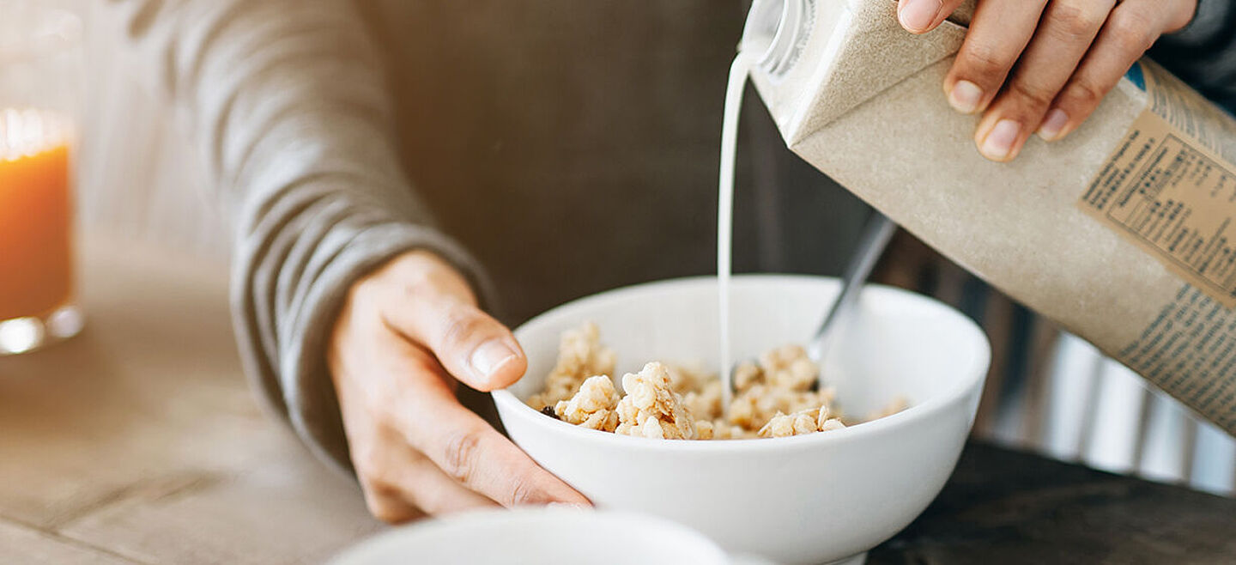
Question: Actual length of the white ceramic bowl @ column 769, row 472, please. No need to be exact.
Answer: about 14 cm

Question: What's the distance to the metal spoon @ column 851, row 281 from the camera position? No need to be exact.
Answer: about 53 cm

Question: How much distance lies between the white ceramic bowl @ column 769, row 472 and the metal spoon @ column 851, row 281, point to point? No need to be exact.
Answer: about 14 cm

Question: Estimate depth: the white ceramic bowl @ column 769, row 472. No need to be exact.
Answer: about 41 cm

